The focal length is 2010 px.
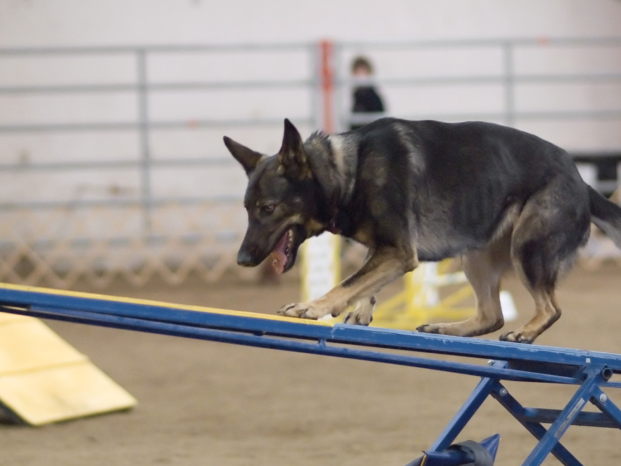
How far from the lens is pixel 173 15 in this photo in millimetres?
20415

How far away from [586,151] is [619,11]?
224 centimetres

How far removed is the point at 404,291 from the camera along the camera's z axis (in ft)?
45.5

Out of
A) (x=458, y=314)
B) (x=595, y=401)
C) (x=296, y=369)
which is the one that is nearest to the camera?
(x=595, y=401)

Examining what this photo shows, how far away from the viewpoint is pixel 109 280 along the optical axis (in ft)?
61.2

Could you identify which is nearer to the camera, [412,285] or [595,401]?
[595,401]

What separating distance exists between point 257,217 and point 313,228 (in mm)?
228

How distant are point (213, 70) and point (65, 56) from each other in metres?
1.49

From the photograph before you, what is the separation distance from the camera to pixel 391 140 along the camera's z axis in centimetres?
556

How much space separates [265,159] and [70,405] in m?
4.07

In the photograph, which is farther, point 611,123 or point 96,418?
point 611,123

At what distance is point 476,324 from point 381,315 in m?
7.37

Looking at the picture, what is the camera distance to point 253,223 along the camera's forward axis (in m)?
5.29

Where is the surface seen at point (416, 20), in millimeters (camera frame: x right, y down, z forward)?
(1104, -2208, 20881)

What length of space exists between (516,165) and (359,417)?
3.93 meters

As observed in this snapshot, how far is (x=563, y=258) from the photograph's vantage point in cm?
553

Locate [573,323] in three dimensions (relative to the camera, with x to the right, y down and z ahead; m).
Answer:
(1.77, 0.61, 13.52)

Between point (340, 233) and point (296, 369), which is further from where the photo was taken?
point (296, 369)

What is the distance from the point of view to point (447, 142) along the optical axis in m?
5.62

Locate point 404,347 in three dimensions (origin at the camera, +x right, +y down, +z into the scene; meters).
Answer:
(0.22, 0.27, 4.72)

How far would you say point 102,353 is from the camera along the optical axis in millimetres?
12649

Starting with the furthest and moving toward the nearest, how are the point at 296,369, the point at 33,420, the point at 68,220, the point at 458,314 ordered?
the point at 68,220 → the point at 458,314 → the point at 296,369 → the point at 33,420

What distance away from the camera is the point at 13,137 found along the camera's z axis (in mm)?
20053
